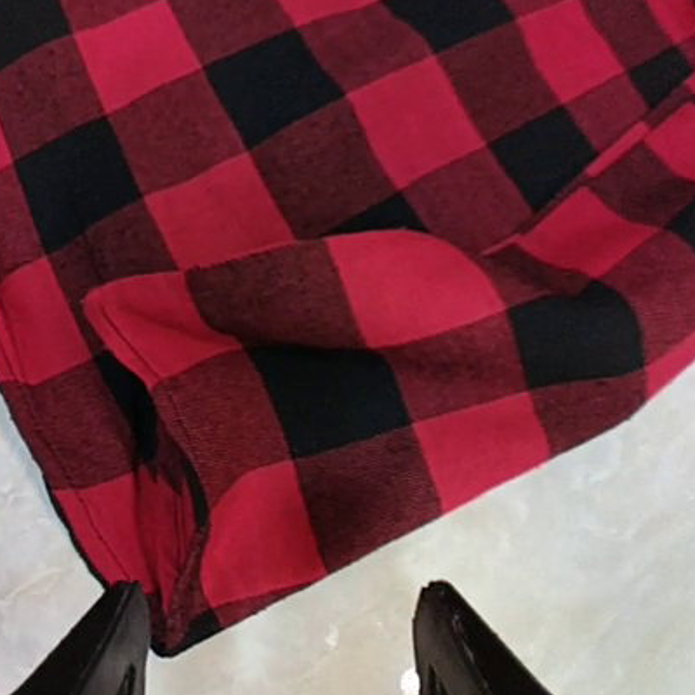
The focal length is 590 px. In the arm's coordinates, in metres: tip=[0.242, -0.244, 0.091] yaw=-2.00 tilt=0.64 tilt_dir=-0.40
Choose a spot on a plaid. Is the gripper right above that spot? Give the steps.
Plaid: pixel (346, 202)
Where the gripper would land: (287, 534)
Offset right in the image ≈ 0.020 m
Offset up in the image ≈ 0.109 m
Image right, in the arm's axes = (cos(yaw), sin(yaw)) = (cos(-2.00), sin(-2.00)) = (-0.416, -0.909)
Image up, in the arm's axes = (-sin(yaw), cos(yaw)) = (0.909, -0.416)
Move = offset right × image right + offset up × image up = 0.020 × (-0.416, -0.909) + 0.109 × (0.909, -0.416) = (0.091, -0.064) m
New position = tip + move = (0.242, -0.244) + (0.091, -0.064) = (0.333, -0.308) m
Distance to move = √(0.091² + (-0.064)²) = 0.111 m
Lined up (within 0.02 m)? 0.111 ≥ 0.02, so no
